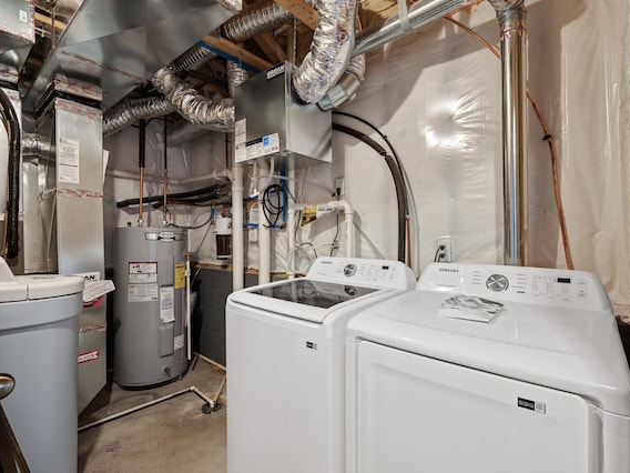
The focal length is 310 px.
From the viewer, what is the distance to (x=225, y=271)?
2.69 meters

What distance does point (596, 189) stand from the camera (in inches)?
47.8

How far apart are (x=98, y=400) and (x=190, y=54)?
8.11ft

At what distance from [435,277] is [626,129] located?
2.84 feet

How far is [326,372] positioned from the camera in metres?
0.98

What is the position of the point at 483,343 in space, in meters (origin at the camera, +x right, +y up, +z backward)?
(0.41, -0.26, -0.76)

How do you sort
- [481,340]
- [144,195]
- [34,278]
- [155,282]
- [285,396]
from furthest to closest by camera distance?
[144,195] > [155,282] > [34,278] > [285,396] > [481,340]

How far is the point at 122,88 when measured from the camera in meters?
2.02

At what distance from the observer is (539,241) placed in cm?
135

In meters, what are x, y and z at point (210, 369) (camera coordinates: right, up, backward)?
(-0.91, -1.16, -2.73)

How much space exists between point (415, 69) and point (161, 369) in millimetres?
2671

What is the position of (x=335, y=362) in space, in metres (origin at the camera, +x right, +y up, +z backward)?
(0.07, -0.40, -0.98)

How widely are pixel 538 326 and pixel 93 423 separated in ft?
7.89

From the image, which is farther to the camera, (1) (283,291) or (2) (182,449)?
(2) (182,449)

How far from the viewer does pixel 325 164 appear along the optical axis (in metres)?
2.07

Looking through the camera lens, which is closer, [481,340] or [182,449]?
[481,340]

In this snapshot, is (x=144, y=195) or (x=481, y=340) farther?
(x=144, y=195)

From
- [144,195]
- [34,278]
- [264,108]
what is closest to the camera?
[34,278]

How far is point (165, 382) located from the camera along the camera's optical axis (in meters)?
2.48

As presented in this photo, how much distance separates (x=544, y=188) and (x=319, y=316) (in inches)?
44.1

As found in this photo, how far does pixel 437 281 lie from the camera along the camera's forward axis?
1341 mm

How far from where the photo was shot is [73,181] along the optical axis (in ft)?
6.31

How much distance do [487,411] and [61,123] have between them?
8.16 feet
